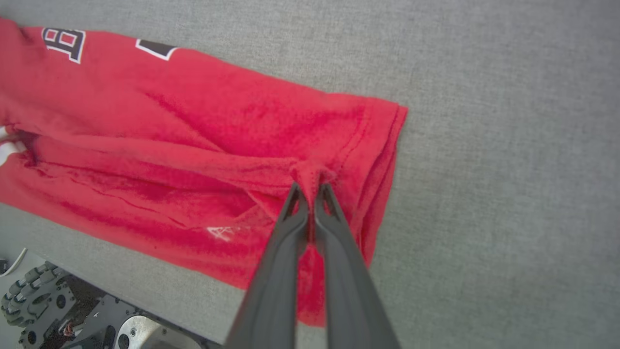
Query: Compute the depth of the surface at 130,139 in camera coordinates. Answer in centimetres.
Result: 15
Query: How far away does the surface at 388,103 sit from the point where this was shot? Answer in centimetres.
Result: 13
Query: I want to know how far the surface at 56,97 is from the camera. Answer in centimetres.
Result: 18
